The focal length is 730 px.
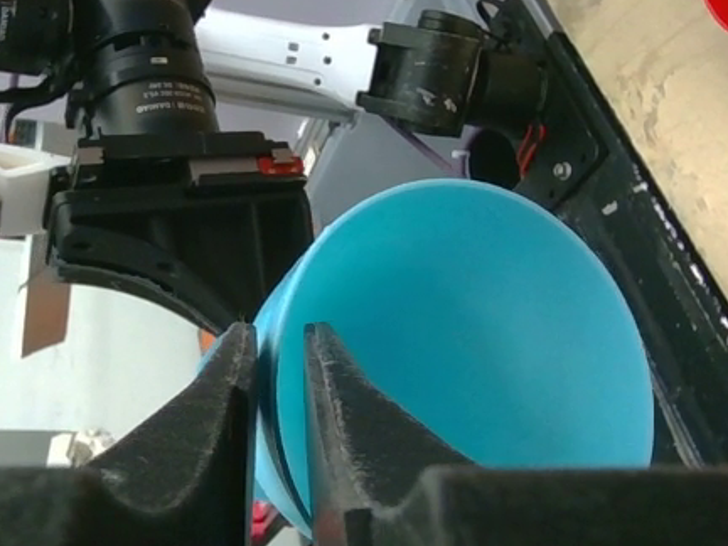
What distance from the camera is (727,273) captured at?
0.454 m

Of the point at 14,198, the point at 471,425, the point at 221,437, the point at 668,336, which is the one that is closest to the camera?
the point at 221,437

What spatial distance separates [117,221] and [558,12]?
46.3 centimetres

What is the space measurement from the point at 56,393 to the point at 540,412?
2.653 meters

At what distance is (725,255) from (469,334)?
353 millimetres

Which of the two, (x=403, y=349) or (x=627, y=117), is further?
(x=627, y=117)

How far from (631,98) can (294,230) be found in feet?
1.078

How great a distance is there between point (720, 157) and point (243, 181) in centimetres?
31.8

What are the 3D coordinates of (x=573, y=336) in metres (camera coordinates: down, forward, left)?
(0.012, 0.151, -0.041)

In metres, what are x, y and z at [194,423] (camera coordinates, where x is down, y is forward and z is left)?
(0.018, 0.087, 0.021)

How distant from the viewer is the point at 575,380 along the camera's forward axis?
0.151 m

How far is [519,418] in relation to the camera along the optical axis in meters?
0.155

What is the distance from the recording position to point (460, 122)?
56.0 centimetres

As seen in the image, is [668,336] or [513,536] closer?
[513,536]

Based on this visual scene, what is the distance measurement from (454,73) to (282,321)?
433 millimetres

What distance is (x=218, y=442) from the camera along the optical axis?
0.271ft

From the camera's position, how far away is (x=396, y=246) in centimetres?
15.0

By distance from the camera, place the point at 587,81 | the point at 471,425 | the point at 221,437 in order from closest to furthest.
the point at 221,437, the point at 471,425, the point at 587,81

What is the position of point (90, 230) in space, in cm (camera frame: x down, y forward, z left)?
(-1.6, 26.0, 10.1)

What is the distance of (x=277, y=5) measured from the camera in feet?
2.727

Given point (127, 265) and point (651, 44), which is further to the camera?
point (651, 44)

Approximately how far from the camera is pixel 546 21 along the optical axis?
24.18 inches

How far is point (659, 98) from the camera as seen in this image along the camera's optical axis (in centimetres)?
50.7
